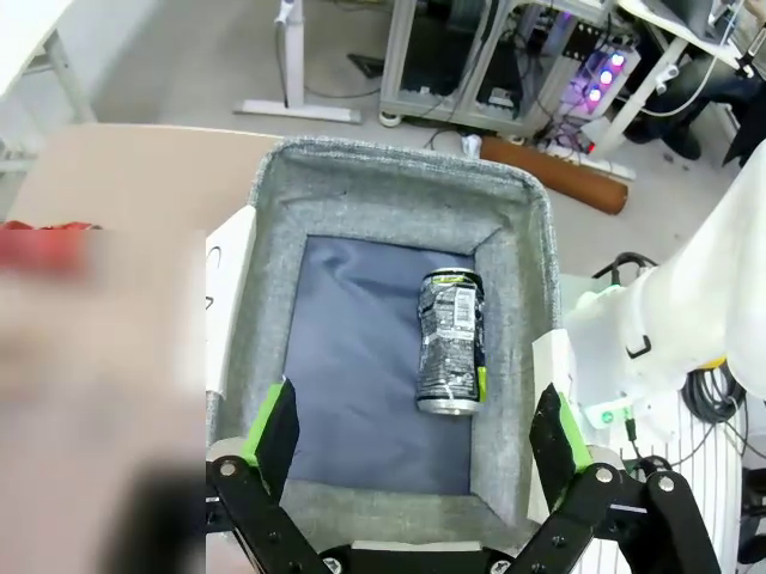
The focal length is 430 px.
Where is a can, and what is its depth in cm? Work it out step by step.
Location: (450, 305)
Endpoints: (451, 268), (451, 414)
Span in the image = 414 − 268 = 146 px
Actual span ≈ 11.4 cm
Depth = focal length × actual span / span in the image = 430 × 11.4 / 146 = 33.6 cm
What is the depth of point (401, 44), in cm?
121.5
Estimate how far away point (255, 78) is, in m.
1.600
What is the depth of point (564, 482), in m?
0.103
